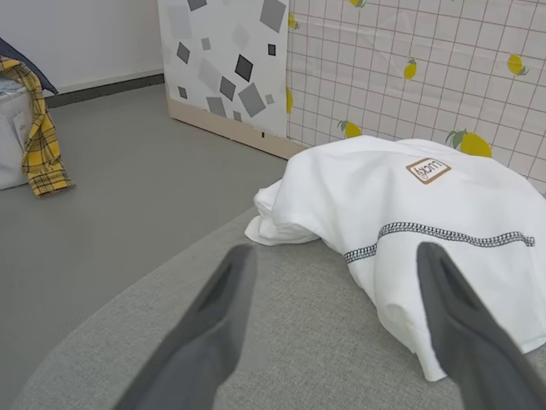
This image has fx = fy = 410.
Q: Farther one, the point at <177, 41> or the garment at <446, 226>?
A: The point at <177, 41>
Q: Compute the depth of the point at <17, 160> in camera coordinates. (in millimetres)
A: 1148 mm
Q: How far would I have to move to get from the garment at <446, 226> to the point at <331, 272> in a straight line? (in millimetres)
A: 97 mm
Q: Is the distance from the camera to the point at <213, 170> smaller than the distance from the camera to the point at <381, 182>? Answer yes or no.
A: No
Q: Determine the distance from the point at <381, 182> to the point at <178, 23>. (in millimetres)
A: 1270 mm
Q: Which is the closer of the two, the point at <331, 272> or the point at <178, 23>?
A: The point at <331, 272>
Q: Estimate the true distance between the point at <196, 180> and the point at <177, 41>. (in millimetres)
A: 500 mm
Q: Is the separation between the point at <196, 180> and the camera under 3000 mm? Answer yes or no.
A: Yes
